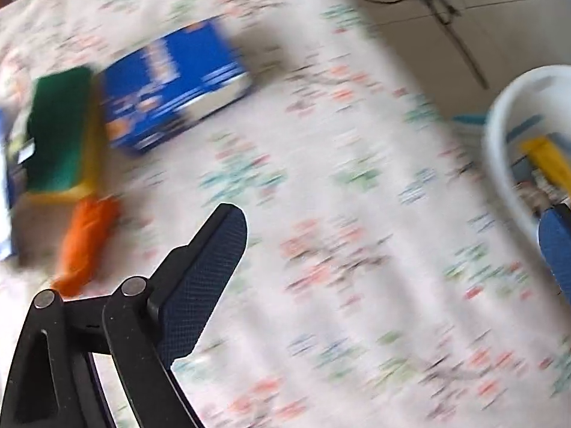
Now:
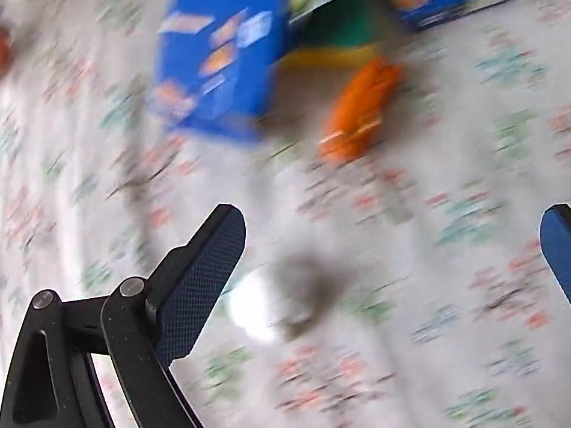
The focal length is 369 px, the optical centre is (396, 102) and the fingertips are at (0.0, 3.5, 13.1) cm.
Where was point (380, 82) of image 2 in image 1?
[89, 220]
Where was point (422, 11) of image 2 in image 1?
[130, 137]
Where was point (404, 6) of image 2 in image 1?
[115, 133]
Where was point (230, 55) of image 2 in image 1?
out of view
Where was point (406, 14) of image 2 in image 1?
[114, 142]
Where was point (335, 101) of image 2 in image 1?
[66, 239]
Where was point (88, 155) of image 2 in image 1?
out of view
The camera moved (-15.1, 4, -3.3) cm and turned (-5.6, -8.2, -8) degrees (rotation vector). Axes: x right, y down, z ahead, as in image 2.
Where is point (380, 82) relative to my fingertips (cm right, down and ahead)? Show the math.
In image 1: (89, 220)
Lens distortion: too large to triangulate
Depth by eye ≈ 21.3 cm
Right of the camera = (x - centre x) × depth / focal length = (380 - 396) × 21.3 / 369 = -0.9 cm
Down from the camera = (y - centre y) × depth / focal length = (82 - 102) × 21.3 / 369 = -1.2 cm
Offset = (right, down, depth) - fingertips = (-0.9, -1.2, 21.3) - (0.0, 3.5, 13.1) = (-0.9, -4.7, 8.2) cm
Between the fingers? no
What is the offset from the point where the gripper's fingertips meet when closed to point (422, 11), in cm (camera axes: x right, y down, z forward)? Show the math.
In image 1: (130, 137)
Lens distortion: too large to triangulate
Depth by eye ≈ 23.3 cm
Right of the camera ≈ 1.7 cm
Down from the camera ≈ -5.9 cm
Offset = (right, down, depth) - fingertips = (1.7, -5.9, 23.3) - (0.0, 3.5, 13.1) = (1.7, -9.4, 10.2) cm
Between the fingers? no
